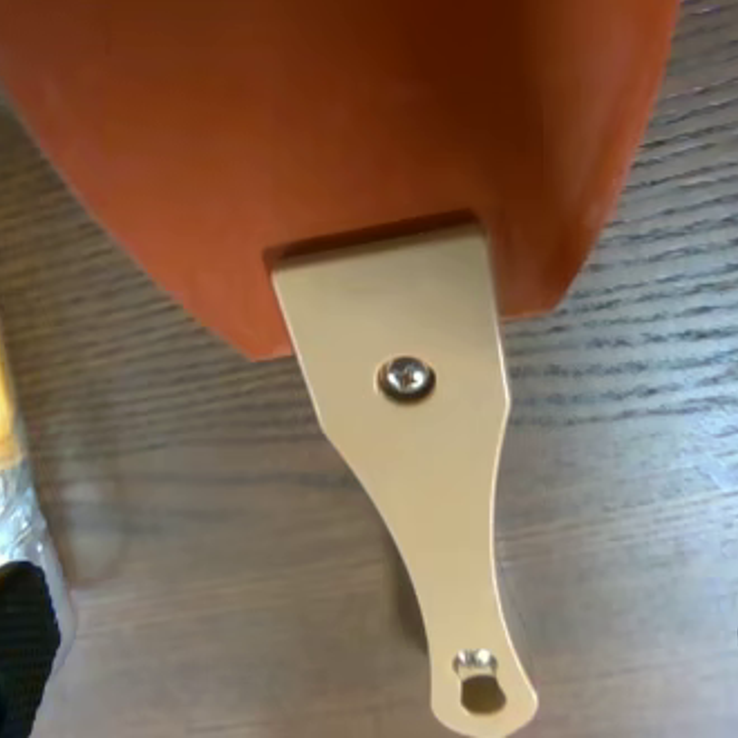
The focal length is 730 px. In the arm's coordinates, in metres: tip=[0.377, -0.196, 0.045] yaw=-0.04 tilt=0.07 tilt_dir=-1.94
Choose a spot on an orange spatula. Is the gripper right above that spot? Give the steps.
Orange spatula: at (336, 110)
Where the gripper would land: (397, 432)
Error right in the image ~ -0.009 m
Error up in the image ~ 0.055 m
Image right, in the arm's axes = (cos(yaw), sin(yaw)) = (cos(-0.04), sin(-0.04)) = (0.999, -0.040)
Image up, in the arm's axes = (-sin(yaw), cos(yaw)) = (0.040, 0.999)
Move = error right * image right + error up * image up = -0.009 * (0.999, -0.040) + 0.055 * (0.040, 0.999) = (-0.007, 0.055) m
New position = tip + move = (0.377, -0.196) + (-0.007, 0.055) = (0.370, -0.141) m
Length of the move = sqrt((-0.007)**2 + 0.055**2) = 0.055 m
Lined up (within 0.02 m)? 0.055 >= 0.02, so no
